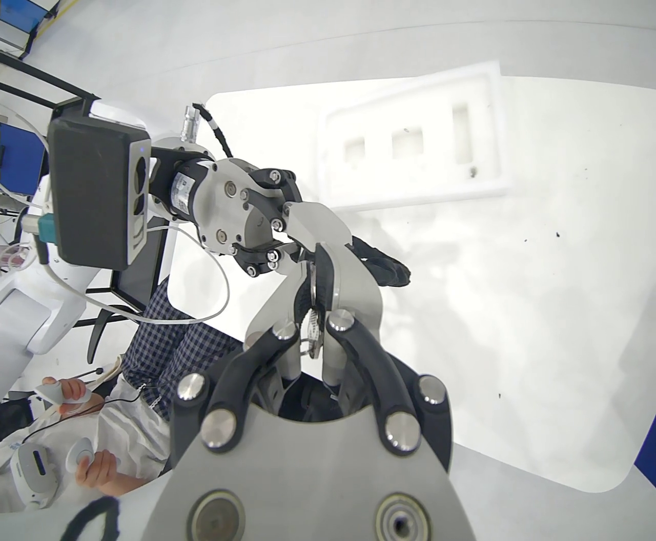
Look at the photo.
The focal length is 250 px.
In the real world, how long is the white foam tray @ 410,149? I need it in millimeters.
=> 307 millimetres
